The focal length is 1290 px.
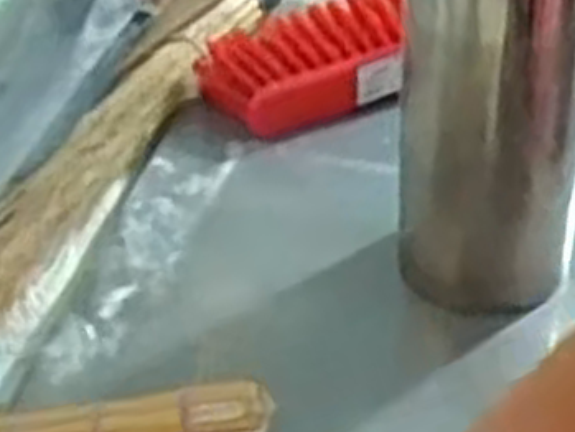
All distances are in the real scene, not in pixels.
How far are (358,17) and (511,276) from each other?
8.38 inches

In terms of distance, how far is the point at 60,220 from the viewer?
0.72 metres

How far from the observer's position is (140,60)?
0.80 metres

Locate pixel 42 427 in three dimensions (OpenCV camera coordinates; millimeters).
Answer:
(-111, 96, 572)

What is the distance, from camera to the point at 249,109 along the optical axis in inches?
29.20

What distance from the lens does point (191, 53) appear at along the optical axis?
790 mm

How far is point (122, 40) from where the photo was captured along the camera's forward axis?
0.80m

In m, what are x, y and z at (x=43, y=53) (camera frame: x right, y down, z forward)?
(-0.156, -0.104, 0.819)

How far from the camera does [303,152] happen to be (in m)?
0.75

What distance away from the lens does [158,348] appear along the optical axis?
25.18 inches

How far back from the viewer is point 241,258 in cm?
68.3

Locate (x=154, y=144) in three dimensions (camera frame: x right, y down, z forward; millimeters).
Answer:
(-81, -43, 771)

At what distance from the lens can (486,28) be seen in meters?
0.56
